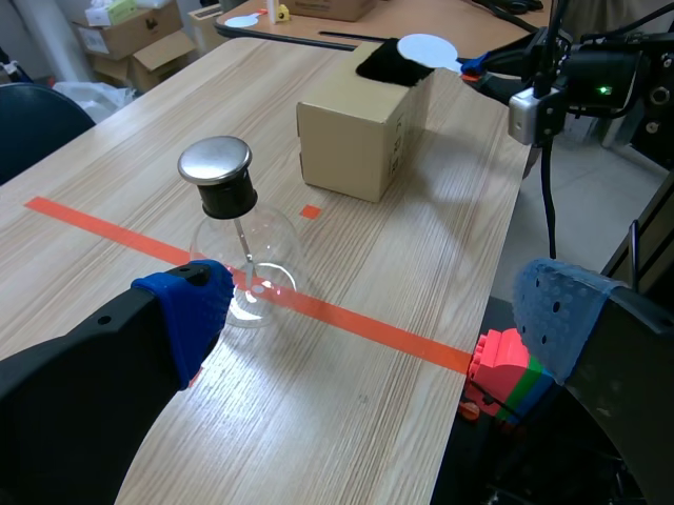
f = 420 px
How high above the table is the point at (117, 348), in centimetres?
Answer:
24.3
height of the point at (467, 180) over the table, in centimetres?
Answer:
0.0
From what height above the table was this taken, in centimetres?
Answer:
31.3
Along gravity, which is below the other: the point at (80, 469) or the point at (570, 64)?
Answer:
point at (570, 64)
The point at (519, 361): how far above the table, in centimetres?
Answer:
4.9
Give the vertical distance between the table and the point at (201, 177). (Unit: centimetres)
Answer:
15.1
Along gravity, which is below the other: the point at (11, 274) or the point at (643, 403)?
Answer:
point at (11, 274)
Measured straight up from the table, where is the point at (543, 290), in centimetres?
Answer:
23.0
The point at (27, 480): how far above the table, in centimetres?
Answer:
24.8
